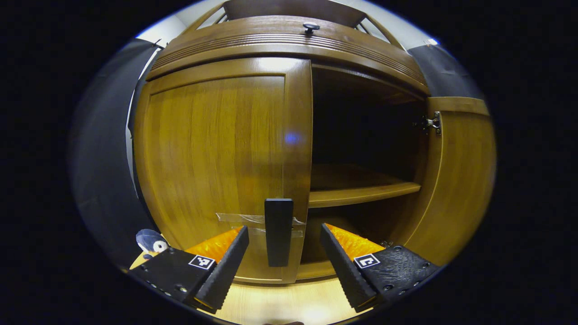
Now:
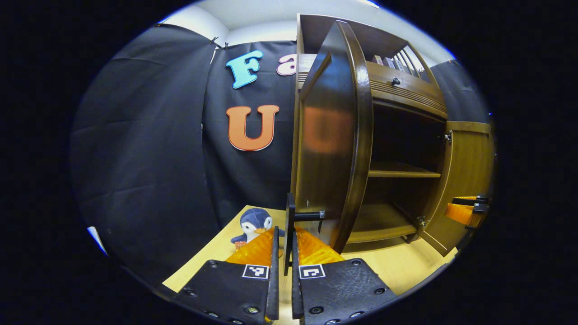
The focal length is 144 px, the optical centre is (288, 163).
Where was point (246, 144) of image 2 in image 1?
hidden
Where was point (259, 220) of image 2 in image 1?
[147, 244]
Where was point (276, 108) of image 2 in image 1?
hidden
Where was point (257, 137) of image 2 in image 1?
hidden
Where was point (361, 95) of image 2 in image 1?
moved
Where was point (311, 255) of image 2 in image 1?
on the gripper
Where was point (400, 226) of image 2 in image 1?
hidden
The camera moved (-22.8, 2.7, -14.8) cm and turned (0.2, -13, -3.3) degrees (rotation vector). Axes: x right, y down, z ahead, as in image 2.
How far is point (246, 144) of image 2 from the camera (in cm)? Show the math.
Same point in image 1: hidden, so can't triangulate
Depth by eye ≈ 80.1 cm
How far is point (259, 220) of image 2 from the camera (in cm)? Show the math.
Same point in image 1: (147, 244)
Lens distortion: too large to triangulate
Depth by eye ≈ 38.2 cm
